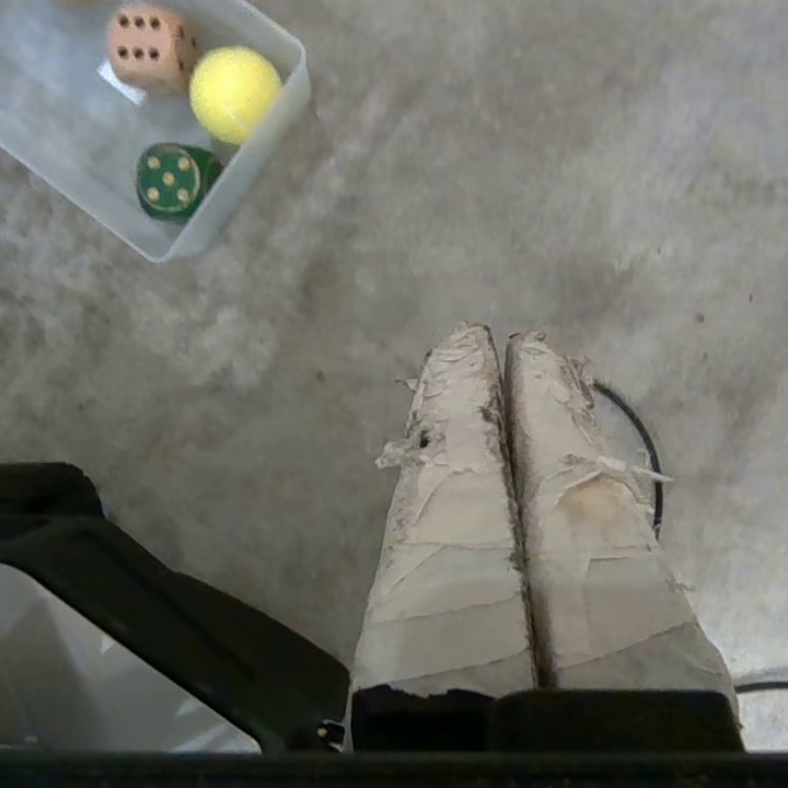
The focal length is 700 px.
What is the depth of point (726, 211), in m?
0.54
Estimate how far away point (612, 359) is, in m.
0.55
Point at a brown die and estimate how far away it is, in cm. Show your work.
Position in the image: (151, 39)
Edges: (108, 45), (199, 50)
Size in pixels = √((199 - 108)² + (50 - 45)²) = 91 px
Actual size ≈ 6.2 cm
Depth = focal length × actual size / size in pixels = 700 × 6.2 / 91 = 47.7 cm
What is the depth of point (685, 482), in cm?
56.1
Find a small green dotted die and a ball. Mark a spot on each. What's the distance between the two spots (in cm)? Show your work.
Small green dotted die: at (180, 171), depth ≈ 50.0 cm
Ball: at (233, 89), depth ≈ 48.9 cm
Offset in the image plane ≈ 6.8 cm
Depth offset = 50.0 - 48.9 = 1.1 cm
Straight-line distance = √(offset in the image plane² + depth offset²) = √(6.8² + 1.1²) = 6.9 cm
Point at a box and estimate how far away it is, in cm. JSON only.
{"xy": [0, 56], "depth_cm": 54.9}
